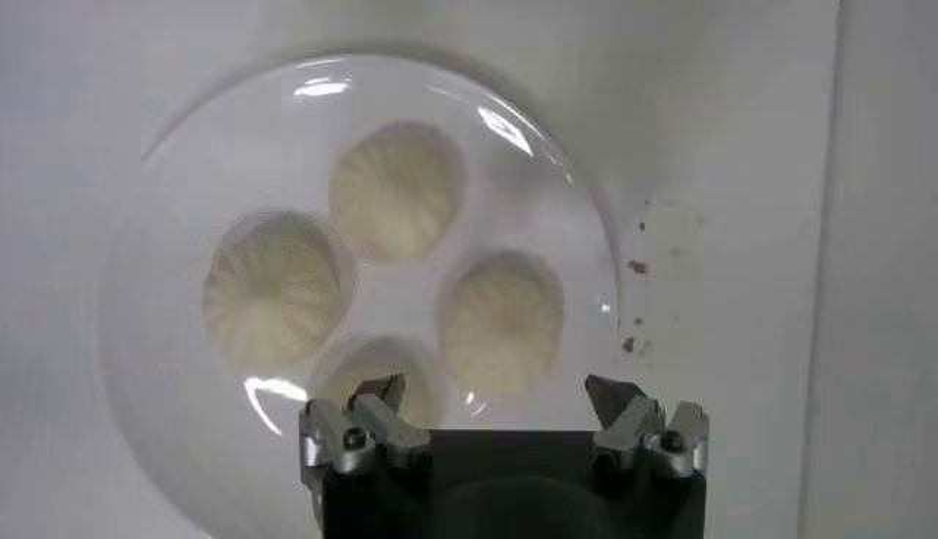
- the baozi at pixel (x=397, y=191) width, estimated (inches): 3.6
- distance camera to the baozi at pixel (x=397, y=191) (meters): 0.309
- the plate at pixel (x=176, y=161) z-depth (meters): 0.276
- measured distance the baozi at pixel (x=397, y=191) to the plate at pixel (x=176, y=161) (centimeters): 12.8
